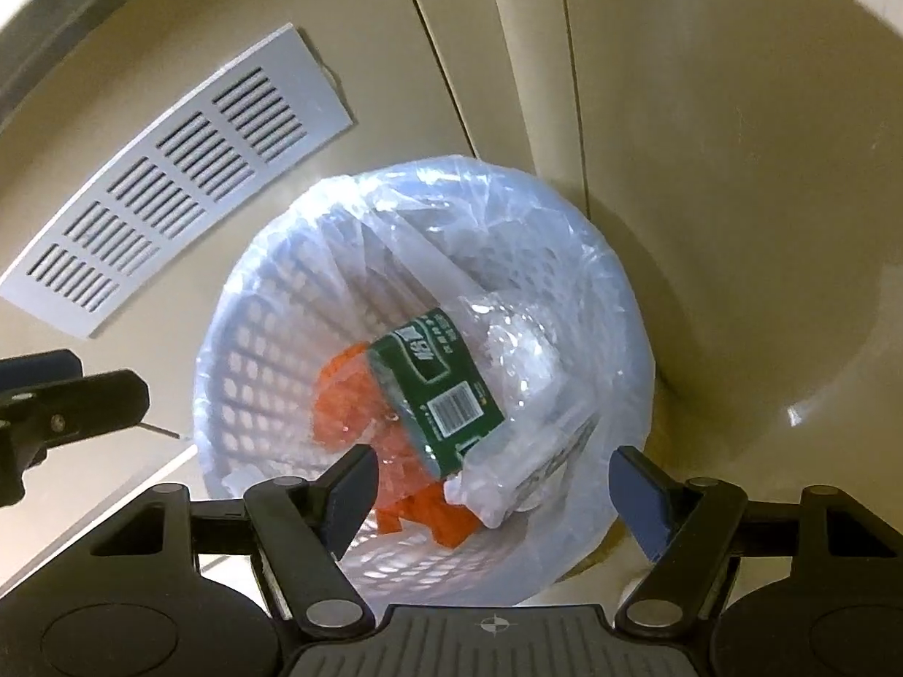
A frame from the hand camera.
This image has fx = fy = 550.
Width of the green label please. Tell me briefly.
Close to 5.5 centimeters.
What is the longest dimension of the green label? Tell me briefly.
close to 8.1 centimeters
